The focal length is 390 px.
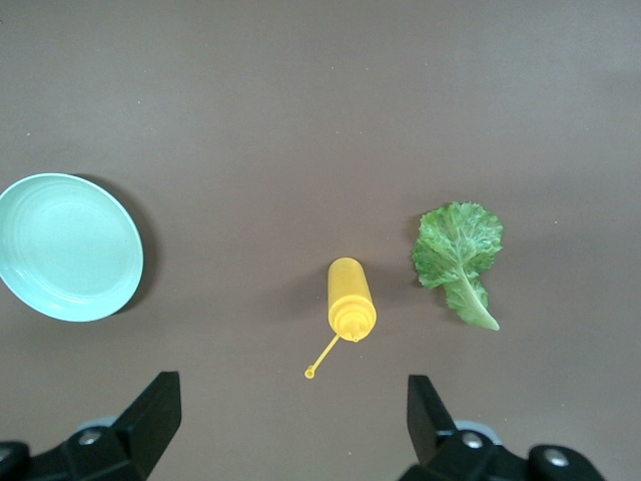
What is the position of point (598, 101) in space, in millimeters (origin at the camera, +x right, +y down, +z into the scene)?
(329, -168, 458)

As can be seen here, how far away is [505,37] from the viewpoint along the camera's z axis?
441 millimetres

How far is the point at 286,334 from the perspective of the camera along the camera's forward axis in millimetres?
546

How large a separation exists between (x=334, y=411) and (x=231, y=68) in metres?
0.491

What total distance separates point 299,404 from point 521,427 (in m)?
0.337

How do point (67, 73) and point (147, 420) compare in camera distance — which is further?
point (67, 73)

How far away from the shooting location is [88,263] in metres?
0.518

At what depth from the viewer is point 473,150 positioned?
0.476 meters

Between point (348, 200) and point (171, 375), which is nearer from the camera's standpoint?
point (171, 375)

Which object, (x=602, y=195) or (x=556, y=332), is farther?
(x=556, y=332)

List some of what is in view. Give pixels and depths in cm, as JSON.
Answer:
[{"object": "yellow squeeze bottle", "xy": [351, 296], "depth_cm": 38.9}, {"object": "mint-green plate", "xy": [64, 247], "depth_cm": 51.2}]

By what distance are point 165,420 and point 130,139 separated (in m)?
0.433

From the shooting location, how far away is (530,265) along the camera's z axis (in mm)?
514

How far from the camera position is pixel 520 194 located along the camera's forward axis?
0.490 meters

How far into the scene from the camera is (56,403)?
58.5cm

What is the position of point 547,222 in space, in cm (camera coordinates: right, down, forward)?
(29.1, -2.5, 49.9)

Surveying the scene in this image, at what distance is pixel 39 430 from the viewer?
0.598 m

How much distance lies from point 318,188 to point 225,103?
152mm
